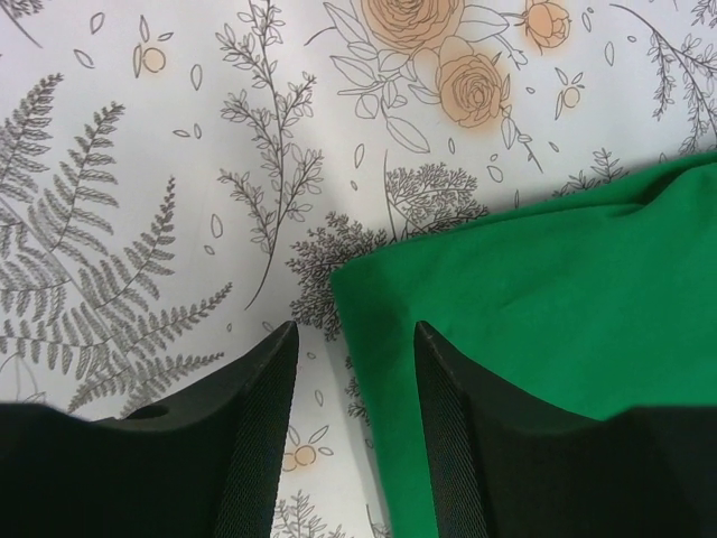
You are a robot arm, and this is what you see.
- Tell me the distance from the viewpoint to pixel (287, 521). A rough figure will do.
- Looks like 20 centimetres.
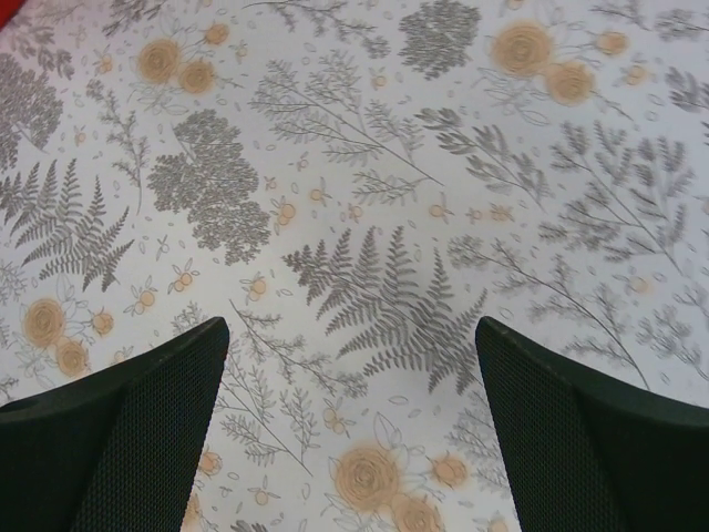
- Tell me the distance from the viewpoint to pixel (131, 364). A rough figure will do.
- Looks like 10 centimetres.
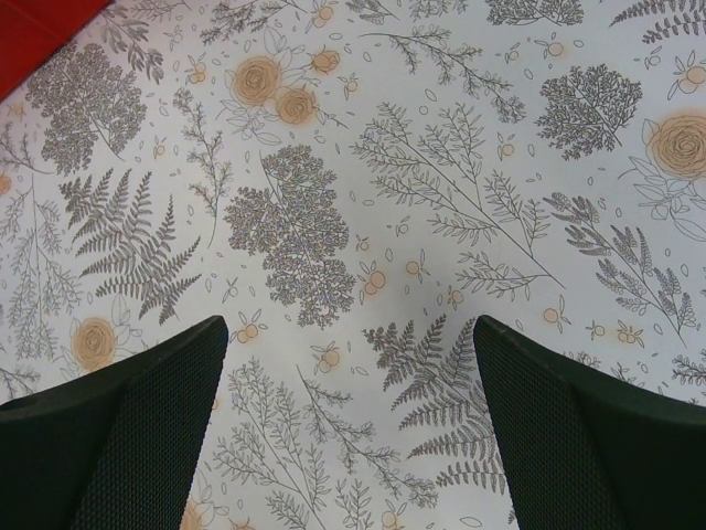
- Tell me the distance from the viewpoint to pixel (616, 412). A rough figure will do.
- Looks like 7 centimetres.
